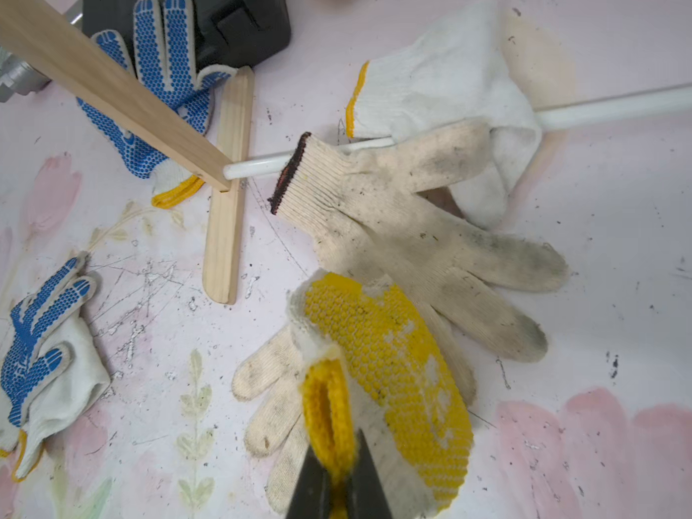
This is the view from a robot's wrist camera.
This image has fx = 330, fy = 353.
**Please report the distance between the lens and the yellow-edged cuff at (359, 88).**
About 11.0 in.

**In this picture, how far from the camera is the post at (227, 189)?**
That's 12.1 in.

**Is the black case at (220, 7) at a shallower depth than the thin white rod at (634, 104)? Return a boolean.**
false

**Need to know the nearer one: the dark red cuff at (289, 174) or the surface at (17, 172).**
Going with the dark red cuff at (289, 174).

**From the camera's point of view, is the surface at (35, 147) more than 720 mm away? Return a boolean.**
false

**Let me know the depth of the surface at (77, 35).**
Close to 6.8 in.

